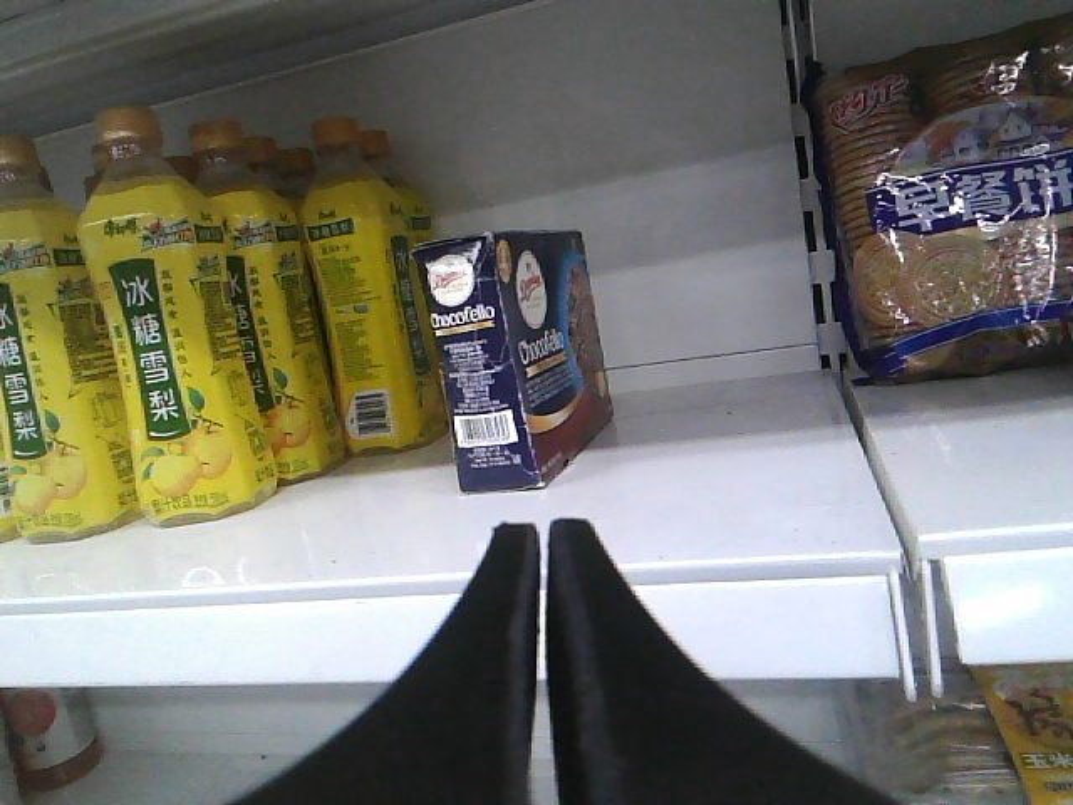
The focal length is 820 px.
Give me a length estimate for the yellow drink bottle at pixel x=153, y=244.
~21.4 cm
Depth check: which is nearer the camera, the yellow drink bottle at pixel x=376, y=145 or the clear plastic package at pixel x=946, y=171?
the clear plastic package
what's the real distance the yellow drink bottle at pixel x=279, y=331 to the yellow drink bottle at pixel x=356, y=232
~8.0 cm
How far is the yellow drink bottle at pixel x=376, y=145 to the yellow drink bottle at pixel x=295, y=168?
~6.6 cm
